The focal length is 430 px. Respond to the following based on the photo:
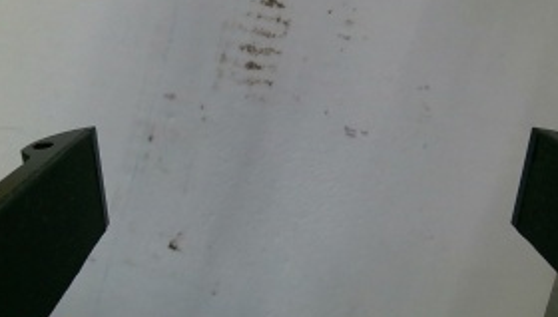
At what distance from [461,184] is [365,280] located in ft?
0.30

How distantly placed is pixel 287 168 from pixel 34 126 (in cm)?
17.9

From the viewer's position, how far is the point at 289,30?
0.960 feet

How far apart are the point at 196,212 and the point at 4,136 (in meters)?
0.14

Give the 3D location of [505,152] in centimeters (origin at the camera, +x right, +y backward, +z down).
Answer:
(15.4, -29.7, -0.4)

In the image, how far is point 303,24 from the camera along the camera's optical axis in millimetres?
292

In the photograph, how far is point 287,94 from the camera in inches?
11.61

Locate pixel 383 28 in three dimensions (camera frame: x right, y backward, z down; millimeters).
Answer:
(71, -292, -89)

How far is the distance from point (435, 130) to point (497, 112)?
44 mm

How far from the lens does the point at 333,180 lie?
29.8 cm

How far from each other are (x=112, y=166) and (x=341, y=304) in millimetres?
184

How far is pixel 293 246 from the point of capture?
30.1 centimetres

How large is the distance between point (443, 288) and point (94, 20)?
0.30 metres

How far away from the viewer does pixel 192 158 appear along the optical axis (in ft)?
0.98

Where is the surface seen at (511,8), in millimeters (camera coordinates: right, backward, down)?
(159, -292, -102)

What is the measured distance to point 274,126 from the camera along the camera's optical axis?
0.30 m

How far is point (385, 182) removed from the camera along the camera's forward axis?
0.30 meters

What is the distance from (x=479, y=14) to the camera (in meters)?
0.29
